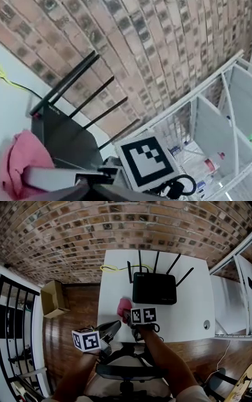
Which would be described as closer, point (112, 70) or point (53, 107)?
point (53, 107)

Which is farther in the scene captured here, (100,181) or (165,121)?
(165,121)

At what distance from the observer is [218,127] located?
97.5cm

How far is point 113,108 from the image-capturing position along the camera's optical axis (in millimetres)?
497

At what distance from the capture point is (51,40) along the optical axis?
17.08 inches

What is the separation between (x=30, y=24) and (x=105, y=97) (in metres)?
0.477

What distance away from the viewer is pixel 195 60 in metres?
0.891

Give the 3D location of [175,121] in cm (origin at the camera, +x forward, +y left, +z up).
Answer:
(127.7, -45.2, -18.6)

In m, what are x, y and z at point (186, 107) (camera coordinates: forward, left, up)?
(1.210, -0.522, -0.057)

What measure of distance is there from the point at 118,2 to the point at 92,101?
1.498 ft

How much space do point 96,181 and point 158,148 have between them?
0.087 metres

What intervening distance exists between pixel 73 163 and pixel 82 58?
1.362ft

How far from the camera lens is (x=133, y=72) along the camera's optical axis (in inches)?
27.80

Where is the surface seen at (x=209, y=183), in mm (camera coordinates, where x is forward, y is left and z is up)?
(1044, -747, -674)

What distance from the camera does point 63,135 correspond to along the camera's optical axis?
0.991ft

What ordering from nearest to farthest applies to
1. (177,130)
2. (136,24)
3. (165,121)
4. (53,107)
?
(53,107)
(136,24)
(165,121)
(177,130)

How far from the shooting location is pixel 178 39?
719 millimetres

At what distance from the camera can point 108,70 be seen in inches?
24.72

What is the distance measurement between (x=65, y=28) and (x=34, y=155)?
44.9 cm

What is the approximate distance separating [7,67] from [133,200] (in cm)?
45.3

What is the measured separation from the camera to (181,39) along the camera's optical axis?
73.0 centimetres

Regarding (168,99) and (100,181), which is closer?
(100,181)

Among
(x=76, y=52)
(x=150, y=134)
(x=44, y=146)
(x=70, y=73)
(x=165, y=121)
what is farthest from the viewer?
(x=165, y=121)
